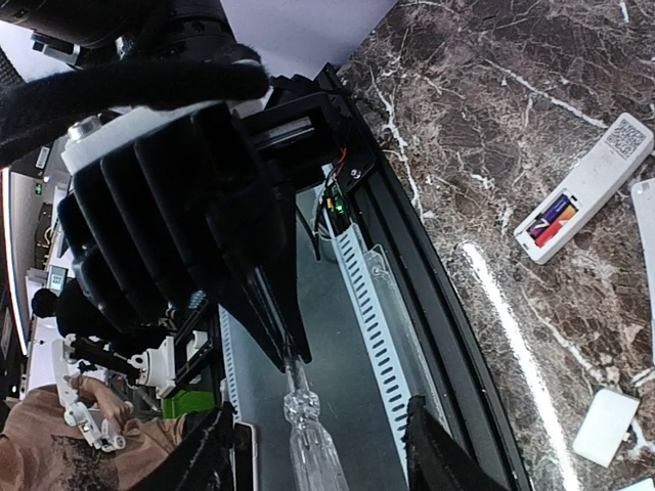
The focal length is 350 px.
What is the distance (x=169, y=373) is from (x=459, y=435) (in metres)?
0.798

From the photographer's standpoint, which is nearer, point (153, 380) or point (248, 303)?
point (248, 303)

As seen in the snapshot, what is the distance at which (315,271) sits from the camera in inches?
19.69

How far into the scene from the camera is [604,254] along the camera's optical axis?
21.2 cm

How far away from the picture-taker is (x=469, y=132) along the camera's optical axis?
34.3 centimetres

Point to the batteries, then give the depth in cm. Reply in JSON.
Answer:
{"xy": [553, 217], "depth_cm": 23.8}

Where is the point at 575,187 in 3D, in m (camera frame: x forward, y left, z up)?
(0.224, -0.205, 0.046)

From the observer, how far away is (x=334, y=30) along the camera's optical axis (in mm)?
558

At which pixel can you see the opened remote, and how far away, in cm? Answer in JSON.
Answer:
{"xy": [588, 188], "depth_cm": 21.5}

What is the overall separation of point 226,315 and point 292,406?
0.638 metres

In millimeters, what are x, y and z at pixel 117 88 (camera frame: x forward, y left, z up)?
(37, 25, 20)

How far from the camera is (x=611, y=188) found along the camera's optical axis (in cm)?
20.1

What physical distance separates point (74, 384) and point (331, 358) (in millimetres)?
738

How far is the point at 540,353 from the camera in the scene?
238mm

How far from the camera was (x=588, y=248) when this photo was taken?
224mm

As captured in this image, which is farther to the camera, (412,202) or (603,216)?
(412,202)

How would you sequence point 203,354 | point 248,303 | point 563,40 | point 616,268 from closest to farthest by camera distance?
point 248,303
point 616,268
point 563,40
point 203,354

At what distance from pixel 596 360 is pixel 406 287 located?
20.9cm

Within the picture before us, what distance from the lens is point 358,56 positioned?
54.6cm

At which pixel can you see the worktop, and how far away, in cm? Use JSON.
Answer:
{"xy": [491, 92], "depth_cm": 32.5}
